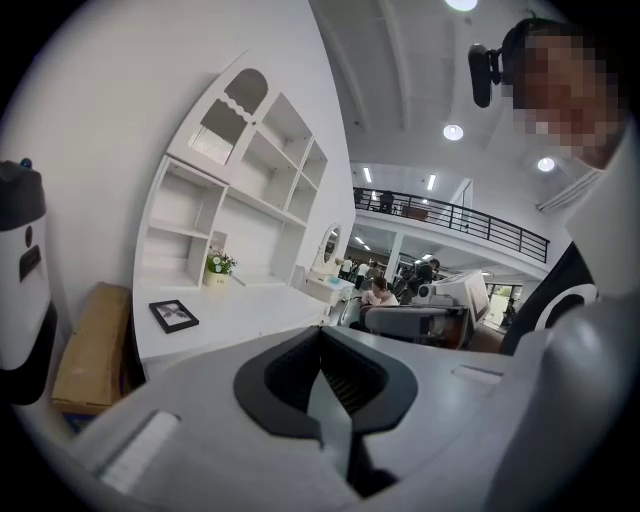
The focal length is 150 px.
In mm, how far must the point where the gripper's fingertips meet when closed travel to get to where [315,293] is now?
1815

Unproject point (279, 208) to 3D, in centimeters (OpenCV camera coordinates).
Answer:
(-27.3, -30.7, 97.2)

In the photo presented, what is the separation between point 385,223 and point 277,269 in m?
4.16

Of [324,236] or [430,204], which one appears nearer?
[324,236]

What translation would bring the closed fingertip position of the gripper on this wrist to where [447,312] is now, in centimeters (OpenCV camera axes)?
(13.9, 1.4, 2.7)

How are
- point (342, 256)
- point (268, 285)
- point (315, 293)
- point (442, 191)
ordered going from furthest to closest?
1. point (442, 191)
2. point (342, 256)
3. point (315, 293)
4. point (268, 285)

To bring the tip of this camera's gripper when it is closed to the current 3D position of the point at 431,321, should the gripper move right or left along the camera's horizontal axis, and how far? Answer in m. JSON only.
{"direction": "right", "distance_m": 0.111}

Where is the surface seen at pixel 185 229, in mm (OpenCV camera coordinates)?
(-573, -104, 511)

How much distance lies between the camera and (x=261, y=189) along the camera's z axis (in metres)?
1.02

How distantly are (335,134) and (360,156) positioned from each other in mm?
4348

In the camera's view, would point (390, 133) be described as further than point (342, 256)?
Yes

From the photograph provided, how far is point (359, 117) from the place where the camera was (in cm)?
374.3

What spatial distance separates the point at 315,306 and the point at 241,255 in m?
0.66

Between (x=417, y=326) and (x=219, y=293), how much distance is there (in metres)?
0.81

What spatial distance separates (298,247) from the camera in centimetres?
124.4

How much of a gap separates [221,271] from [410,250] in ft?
18.57

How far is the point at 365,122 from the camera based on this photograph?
150.46 inches

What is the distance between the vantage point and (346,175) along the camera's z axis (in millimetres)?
2191

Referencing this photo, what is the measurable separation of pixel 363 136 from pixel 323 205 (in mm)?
4479

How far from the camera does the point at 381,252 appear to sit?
208.11 inches

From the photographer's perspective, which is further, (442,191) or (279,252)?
(442,191)

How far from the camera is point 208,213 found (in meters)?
0.63

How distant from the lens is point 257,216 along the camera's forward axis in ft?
3.53

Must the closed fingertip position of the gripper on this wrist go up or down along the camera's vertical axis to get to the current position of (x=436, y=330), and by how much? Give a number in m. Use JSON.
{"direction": "down", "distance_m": 0.032}

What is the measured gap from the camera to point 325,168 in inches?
47.87

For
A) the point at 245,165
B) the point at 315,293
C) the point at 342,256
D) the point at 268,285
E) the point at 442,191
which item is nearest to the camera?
the point at 245,165

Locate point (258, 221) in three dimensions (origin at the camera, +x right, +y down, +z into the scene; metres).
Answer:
(-0.474, -0.251, 1.097)
